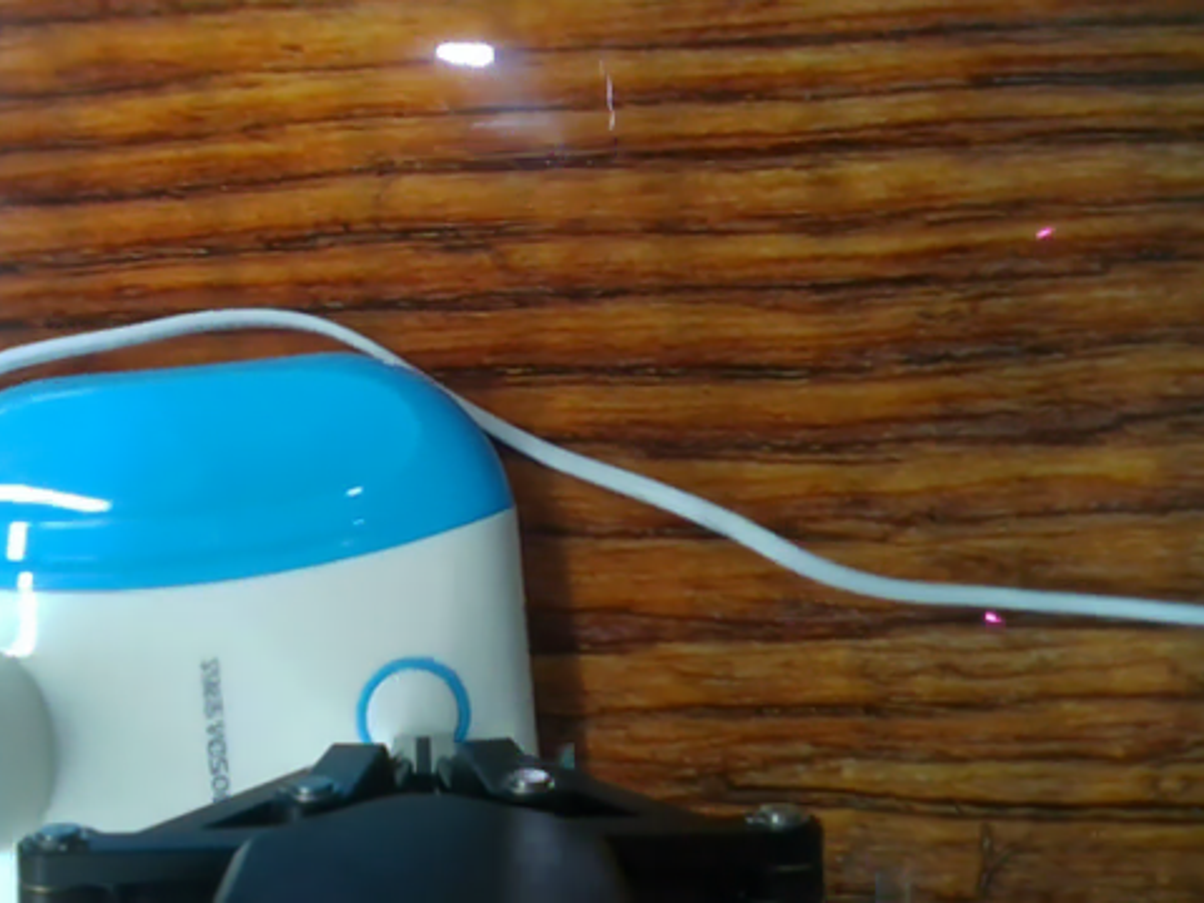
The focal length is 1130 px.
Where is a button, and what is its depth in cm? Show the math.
Location: (415, 693)
Endpoints: (359, 699), (467, 699)
Size in pixels = 467 - 359 = 108 px
Real size ≈ 2.5 cm
Depth = focal length * real size / size in pixels = 1130 * 2.5 / 108 = 26.2 cm
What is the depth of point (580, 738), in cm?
28.5
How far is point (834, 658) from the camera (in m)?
0.28
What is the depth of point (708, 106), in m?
0.29
